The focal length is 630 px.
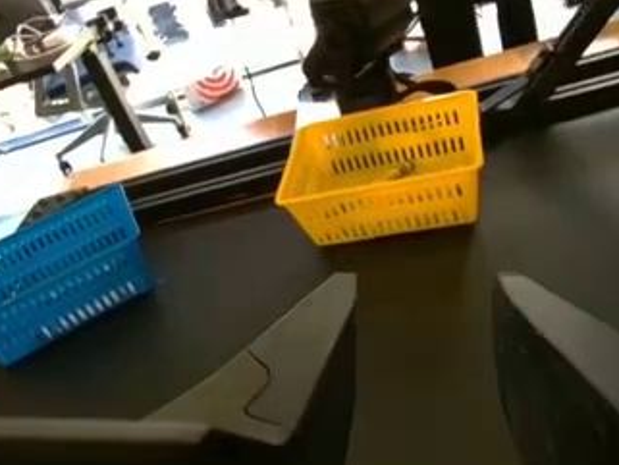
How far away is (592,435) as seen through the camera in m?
0.065

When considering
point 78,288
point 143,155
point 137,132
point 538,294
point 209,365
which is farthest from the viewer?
point 137,132

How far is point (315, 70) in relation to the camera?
53.5 cm

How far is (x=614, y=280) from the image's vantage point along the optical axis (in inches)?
14.59

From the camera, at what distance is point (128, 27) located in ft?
7.543

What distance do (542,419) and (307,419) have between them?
0.033 meters

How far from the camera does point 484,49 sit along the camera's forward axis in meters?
0.823

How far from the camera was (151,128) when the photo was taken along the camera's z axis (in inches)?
108.35

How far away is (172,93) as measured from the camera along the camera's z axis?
2.832 m

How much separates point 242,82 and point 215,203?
244.6cm

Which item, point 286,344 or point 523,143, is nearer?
point 286,344

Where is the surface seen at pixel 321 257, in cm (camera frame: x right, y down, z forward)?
(1.0, 1.9, 48.6)

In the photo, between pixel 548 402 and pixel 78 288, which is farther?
pixel 78 288

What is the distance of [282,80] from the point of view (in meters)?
2.935

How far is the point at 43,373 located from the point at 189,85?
2537 millimetres

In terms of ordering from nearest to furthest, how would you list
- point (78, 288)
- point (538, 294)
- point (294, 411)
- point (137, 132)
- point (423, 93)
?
point (294, 411) → point (538, 294) → point (78, 288) → point (423, 93) → point (137, 132)

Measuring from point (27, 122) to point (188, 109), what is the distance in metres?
1.025

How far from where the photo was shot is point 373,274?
0.450 m

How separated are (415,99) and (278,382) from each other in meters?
0.517

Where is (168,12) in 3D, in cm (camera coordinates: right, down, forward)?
(-66.8, -105.0, 296.1)

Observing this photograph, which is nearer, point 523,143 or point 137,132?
point 523,143

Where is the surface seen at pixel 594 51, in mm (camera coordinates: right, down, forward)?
(274, -174, 571)

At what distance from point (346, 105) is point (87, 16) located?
184.8 cm
